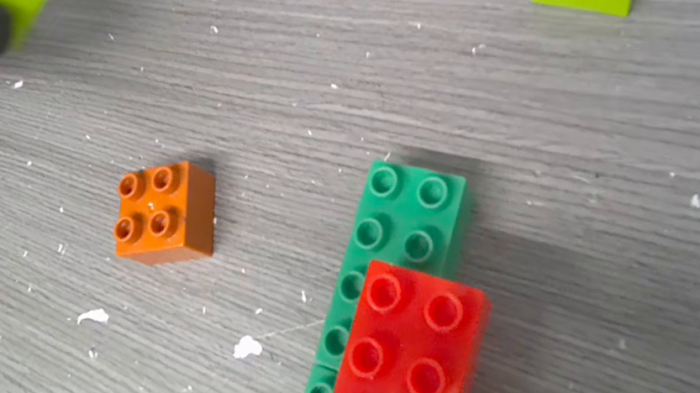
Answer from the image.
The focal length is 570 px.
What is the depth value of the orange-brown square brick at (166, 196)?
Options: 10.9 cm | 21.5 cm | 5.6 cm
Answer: 21.5 cm
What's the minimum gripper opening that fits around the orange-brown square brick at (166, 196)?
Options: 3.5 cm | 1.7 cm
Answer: 3.5 cm
